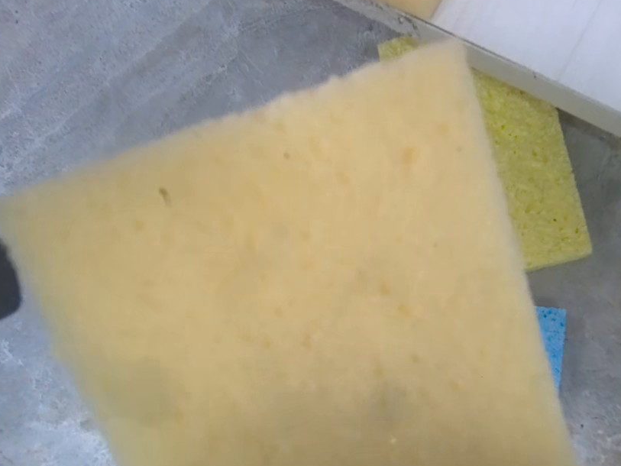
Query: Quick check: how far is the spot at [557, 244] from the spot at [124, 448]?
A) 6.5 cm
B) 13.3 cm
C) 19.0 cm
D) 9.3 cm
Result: C
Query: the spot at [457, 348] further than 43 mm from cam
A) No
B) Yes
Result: B
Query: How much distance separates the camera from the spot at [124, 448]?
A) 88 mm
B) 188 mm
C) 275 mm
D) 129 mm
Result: A
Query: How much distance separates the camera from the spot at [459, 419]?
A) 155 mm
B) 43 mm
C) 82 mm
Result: C
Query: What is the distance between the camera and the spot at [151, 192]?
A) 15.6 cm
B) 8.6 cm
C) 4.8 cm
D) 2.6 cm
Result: B
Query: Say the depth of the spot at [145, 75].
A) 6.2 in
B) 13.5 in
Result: B
